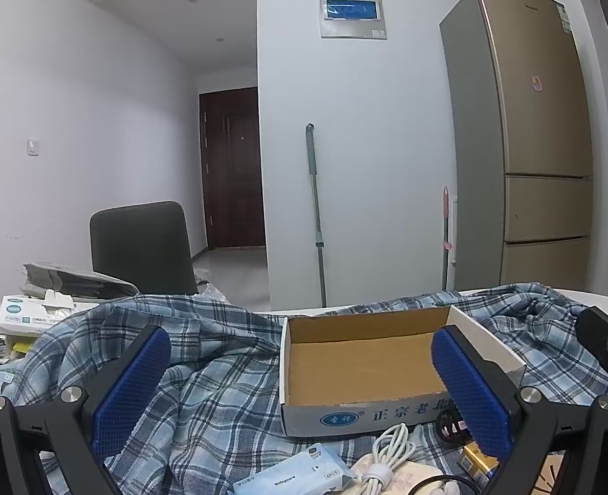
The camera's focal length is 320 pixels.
[request] am i right that the surface at 164,82 is further from camera than the open cardboard box at pixel 364,362
(Y/N)
Don't guess: give "not visible" if it isn't shown.
[reply] Y
[request] How far do you reckon the surface at 402,1 is from the surface at 472,200?
[reply] Straight line: 1.09 m.
[request] At which pixel can you see the fridge, and how far away, in m? Don't guess: give "not visible" if it isn't shown.
[reply] 533,146, 0.88 m
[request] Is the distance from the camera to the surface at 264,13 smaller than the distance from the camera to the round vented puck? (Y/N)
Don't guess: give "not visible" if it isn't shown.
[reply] not visible
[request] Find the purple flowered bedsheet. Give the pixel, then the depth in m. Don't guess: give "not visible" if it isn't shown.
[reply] not visible
[request] Can you see whether the surface at 127,65 or the dark chair is farther from the camera? Don't guess: give "not visible" if it isn't shown.
[reply] That's the surface at 127,65.
